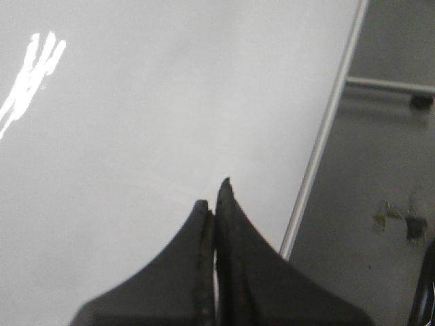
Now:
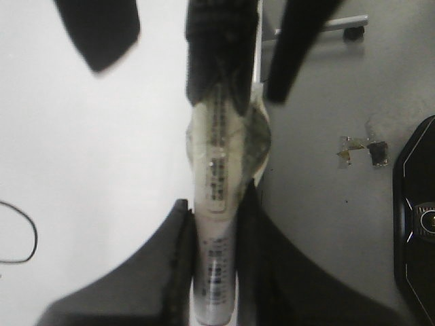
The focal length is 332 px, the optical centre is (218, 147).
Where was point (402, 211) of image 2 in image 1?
[424, 295]
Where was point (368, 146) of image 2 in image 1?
[406, 218]
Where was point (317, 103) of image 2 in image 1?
[365, 161]
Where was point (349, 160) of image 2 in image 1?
[383, 226]
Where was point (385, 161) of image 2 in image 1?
[419, 239]
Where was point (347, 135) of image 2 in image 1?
[388, 201]
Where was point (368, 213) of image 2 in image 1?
[389, 286]
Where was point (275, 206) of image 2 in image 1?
[295, 248]
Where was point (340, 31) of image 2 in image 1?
[407, 96]
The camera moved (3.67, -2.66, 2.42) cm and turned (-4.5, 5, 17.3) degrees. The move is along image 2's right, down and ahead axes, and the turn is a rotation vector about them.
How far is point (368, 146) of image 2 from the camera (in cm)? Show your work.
In image 1: (406, 218)
Lens distortion: small
Corrected for the turn = (406, 218) rotated by (4.5, -5, -17.3) degrees = (377, 137)
Disparity in x = 377 - 368 = 9 px, too small to triangulate
Estimated depth ≈ 100.5 cm
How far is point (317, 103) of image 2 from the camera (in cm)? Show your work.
In image 1: (365, 161)
Lens distortion: small
Corrected for the turn = (365, 161) rotated by (4.5, -5, -17.3) degrees = (326, 96)
Disparity in x = 326 - 317 = 9 px, too small to triangulate
Estimated depth ≈ 109.7 cm
